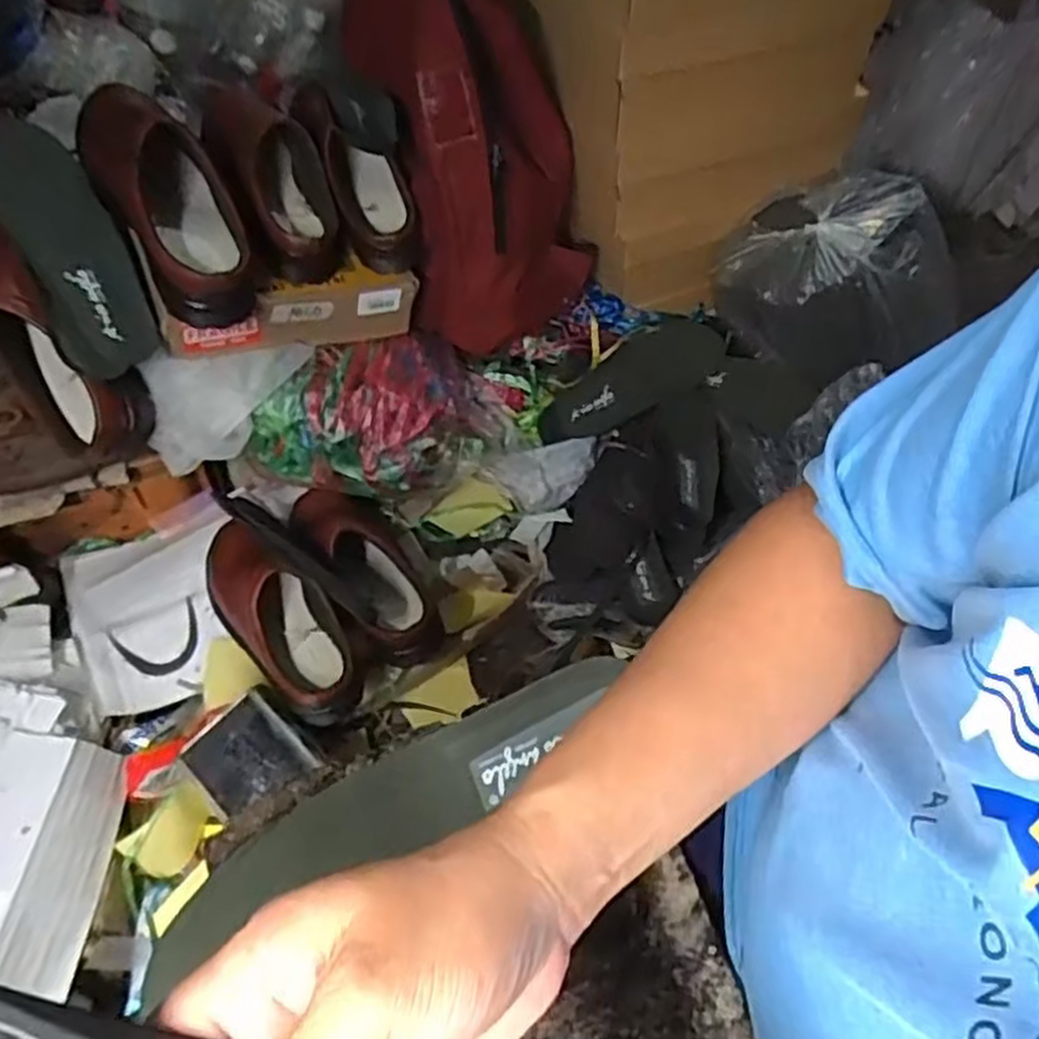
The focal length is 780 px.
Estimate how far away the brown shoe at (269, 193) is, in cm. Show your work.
Edge pixels: (222, 82), (329, 278)
Actual size across the view ≈ 23.6 cm
Apparent size = sqrt((329 - 222)^2 + (278 - 82)^2) = 223 px
Distance from the camera = focal length * actual size / apparent size = 780 * 23.6 / 223 = 82.5 cm
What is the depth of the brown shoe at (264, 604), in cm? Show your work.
Edge pixels: (215, 534), (352, 710)
Actual size across the view ≈ 23.7 cm
Apparent size = sqrt((352 - 215)^2 + (710 - 534)^2) = 223 px
Distance from the camera = focal length * actual size / apparent size = 780 * 23.7 / 223 = 82.9 cm
